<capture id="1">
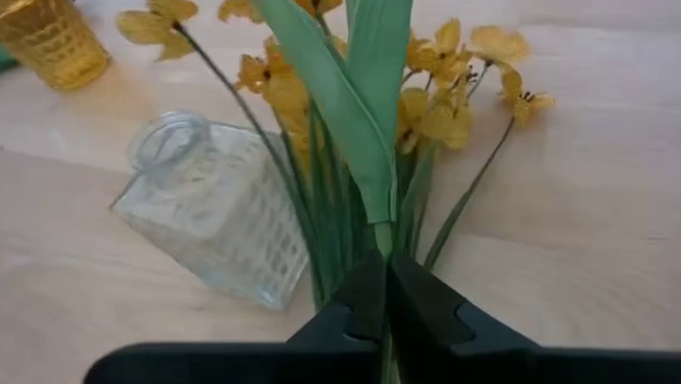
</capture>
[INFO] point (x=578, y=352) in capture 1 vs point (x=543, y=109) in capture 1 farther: Point (x=543, y=109) in capture 1.
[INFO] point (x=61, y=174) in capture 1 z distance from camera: 289 mm.
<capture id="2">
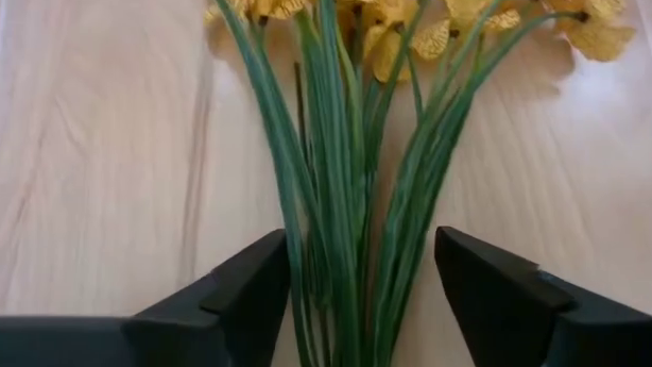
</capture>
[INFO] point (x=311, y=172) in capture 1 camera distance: 153 mm.
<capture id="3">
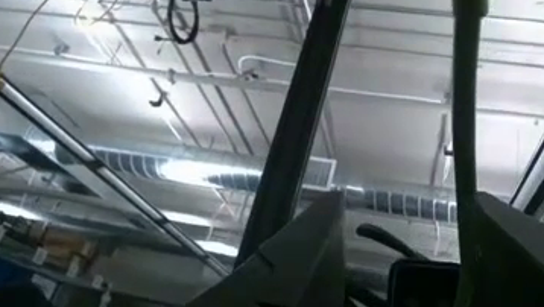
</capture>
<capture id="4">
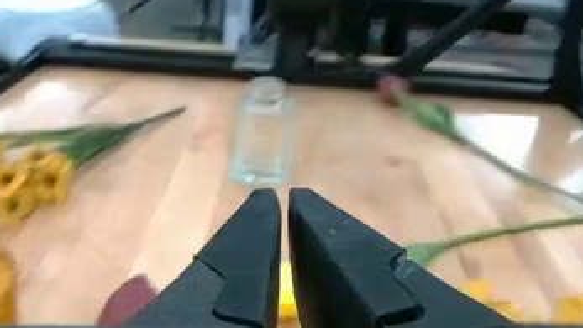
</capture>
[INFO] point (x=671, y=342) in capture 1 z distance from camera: 137 mm.
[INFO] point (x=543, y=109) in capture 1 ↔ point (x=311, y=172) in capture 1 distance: 155 mm.
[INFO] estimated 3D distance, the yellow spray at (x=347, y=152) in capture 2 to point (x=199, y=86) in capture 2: 55 mm.
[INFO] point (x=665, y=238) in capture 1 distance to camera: 160 mm.
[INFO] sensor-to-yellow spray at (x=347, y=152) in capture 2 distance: 111 mm.
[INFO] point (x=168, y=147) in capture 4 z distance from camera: 551 mm.
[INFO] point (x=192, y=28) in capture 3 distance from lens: 2821 mm.
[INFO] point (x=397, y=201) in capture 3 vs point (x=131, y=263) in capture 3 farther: Point (x=131, y=263) in capture 3.
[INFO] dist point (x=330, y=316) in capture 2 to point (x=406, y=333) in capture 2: 22 mm.
